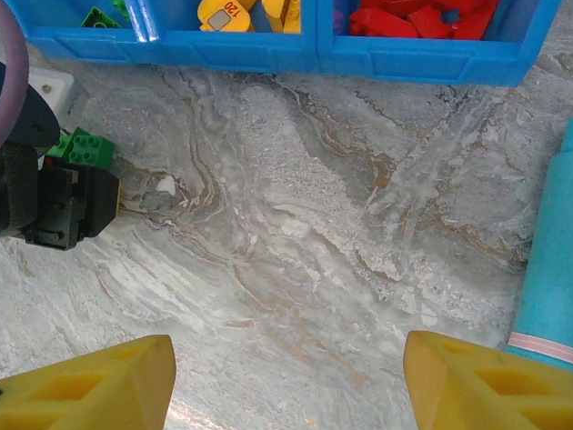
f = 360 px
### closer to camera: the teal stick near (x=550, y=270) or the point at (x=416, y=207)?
the teal stick near (x=550, y=270)

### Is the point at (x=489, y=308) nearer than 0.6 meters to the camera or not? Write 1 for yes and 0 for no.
1

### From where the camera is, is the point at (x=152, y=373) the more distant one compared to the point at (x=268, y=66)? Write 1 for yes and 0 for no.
0

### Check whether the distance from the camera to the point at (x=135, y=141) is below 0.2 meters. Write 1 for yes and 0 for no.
0

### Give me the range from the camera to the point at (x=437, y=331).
0.262 meters

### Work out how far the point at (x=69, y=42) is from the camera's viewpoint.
0.344 meters

